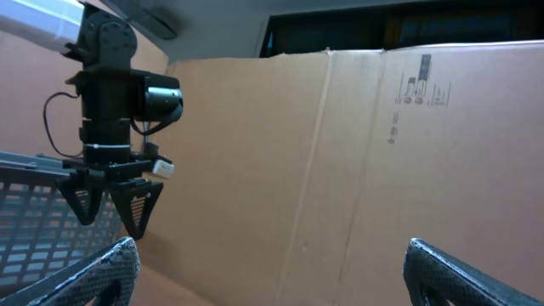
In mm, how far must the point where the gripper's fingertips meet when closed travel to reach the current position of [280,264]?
656

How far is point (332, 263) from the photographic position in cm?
64.2

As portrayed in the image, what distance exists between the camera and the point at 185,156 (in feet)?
3.010

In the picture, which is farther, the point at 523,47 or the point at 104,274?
the point at 523,47

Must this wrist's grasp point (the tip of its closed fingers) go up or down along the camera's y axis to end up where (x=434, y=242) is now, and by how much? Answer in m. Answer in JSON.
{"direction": "down", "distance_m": 0.146}

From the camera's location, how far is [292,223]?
0.708 m

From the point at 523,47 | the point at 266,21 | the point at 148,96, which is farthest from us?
the point at 266,21

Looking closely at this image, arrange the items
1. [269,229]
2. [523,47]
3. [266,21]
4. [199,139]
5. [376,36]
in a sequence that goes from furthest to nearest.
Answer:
[266,21], [376,36], [199,139], [269,229], [523,47]

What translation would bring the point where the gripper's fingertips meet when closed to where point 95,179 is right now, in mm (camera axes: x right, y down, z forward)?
(-214, 0, 242)

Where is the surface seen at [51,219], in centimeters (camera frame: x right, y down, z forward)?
(-44.9, 14.0, 56.2)

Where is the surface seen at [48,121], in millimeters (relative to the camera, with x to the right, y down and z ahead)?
(-644, -87, 797)

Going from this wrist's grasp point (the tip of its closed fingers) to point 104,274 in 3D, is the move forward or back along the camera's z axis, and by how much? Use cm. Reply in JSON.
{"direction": "back", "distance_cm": 1.9}

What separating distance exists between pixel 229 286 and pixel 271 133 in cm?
43.7

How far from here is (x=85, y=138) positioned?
0.347m

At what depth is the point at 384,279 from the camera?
1.926 ft

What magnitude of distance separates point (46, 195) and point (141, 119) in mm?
341

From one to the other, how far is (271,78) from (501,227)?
62.3 cm

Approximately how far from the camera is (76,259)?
2.016ft

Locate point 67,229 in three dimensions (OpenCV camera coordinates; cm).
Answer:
(-43.7, 16.9, 59.1)

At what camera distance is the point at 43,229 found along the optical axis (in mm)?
555

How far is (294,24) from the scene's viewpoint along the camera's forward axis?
2345mm

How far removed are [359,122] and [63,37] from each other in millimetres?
575

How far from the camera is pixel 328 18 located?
219.6cm

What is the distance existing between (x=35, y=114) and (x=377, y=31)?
2.049m

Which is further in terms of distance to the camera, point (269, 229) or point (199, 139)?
point (199, 139)

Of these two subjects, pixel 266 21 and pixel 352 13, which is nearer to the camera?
pixel 352 13

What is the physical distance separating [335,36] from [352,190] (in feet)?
6.014
